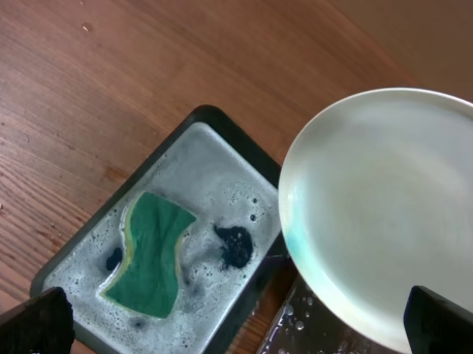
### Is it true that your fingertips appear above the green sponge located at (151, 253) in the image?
no

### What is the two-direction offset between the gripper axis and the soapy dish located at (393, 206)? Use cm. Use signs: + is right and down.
10.4, 3.9

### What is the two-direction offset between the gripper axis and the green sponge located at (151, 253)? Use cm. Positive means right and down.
-9.3, 14.8

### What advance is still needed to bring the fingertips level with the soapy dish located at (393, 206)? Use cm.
12.5

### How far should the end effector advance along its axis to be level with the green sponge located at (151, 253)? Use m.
0.216

